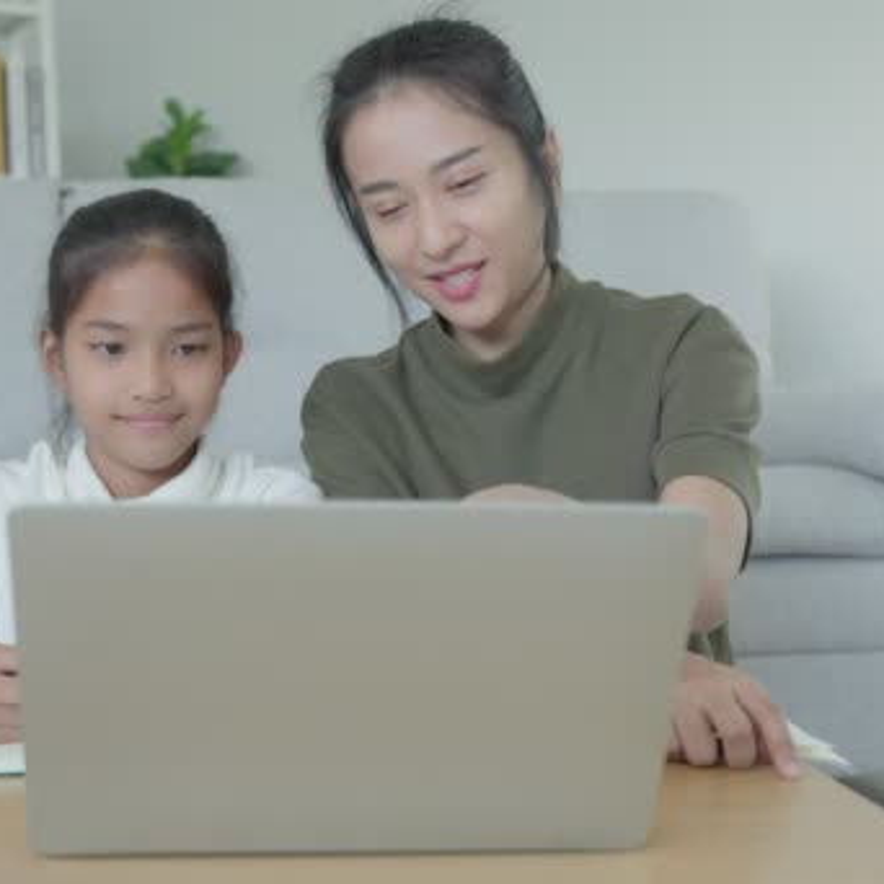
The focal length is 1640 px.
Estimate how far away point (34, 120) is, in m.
3.422
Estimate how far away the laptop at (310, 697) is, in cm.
55.5
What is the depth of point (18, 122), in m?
3.404
